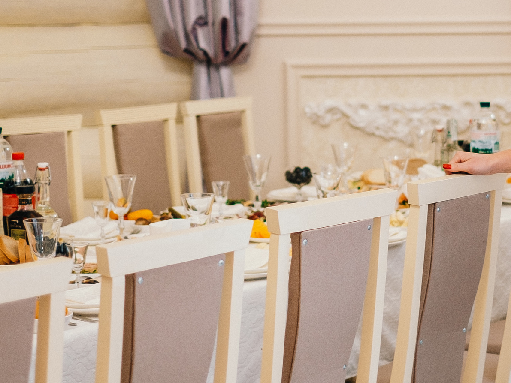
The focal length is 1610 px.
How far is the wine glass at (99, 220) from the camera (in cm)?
430.3
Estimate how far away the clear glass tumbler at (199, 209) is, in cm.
450.5
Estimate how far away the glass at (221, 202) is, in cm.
470.2
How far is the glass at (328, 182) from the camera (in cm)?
498.7
